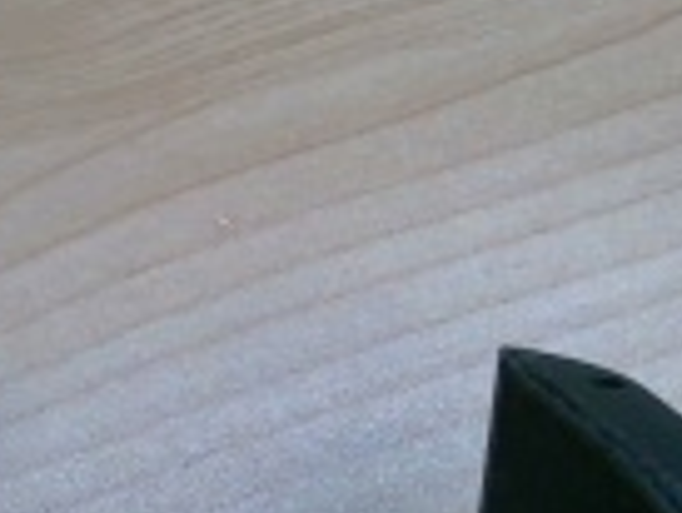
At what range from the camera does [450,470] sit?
0.121m

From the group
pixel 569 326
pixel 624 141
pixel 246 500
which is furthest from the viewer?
pixel 624 141

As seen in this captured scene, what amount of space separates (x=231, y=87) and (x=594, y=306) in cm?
5.5

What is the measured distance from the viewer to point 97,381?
0.394ft

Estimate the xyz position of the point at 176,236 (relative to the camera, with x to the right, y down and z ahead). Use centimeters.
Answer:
(-2.1, -0.3, 13.5)

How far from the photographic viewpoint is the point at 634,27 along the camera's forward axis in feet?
0.565

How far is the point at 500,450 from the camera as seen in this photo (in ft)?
0.312

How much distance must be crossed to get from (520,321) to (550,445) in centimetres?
4.8

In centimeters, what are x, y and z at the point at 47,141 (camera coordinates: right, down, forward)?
(-3.9, -1.5, 14.1)

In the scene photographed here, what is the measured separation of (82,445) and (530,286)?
0.191 feet

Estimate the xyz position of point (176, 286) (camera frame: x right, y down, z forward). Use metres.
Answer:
(-0.020, 0.004, 0.130)

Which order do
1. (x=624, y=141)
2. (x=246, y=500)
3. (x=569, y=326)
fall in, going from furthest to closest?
(x=624, y=141), (x=569, y=326), (x=246, y=500)

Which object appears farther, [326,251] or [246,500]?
[326,251]

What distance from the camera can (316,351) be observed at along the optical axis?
0.419 feet

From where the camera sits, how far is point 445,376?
0.129 meters

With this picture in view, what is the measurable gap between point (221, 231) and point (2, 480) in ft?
0.141

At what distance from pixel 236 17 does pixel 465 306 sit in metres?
0.057

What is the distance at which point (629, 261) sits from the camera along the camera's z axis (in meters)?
0.144

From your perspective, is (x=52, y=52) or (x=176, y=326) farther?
(x=52, y=52)

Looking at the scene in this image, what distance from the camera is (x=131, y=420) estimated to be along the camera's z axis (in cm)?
11.8

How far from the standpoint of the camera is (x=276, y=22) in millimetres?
161

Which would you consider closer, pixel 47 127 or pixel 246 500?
pixel 246 500
